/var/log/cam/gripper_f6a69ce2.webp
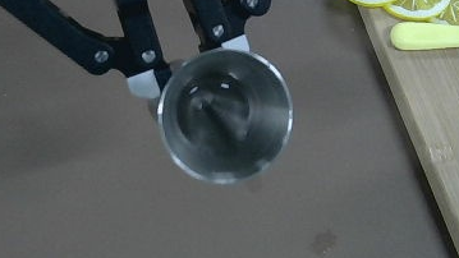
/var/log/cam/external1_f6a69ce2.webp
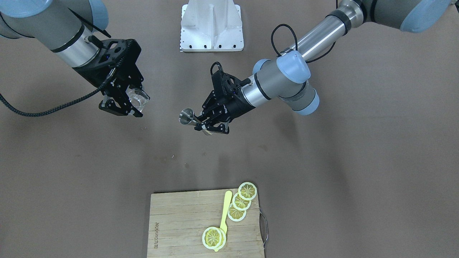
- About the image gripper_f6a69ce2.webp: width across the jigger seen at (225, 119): 51 mm
